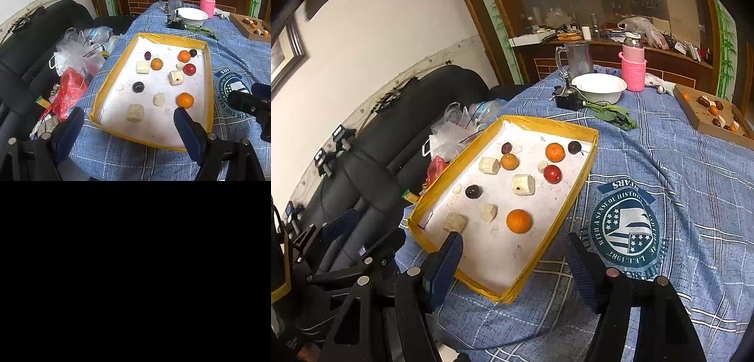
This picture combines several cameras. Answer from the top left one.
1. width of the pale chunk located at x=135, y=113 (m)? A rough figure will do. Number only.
0.03
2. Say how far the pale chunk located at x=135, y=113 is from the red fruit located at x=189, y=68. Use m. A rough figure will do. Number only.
0.18
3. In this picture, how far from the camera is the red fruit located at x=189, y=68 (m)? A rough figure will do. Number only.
0.31
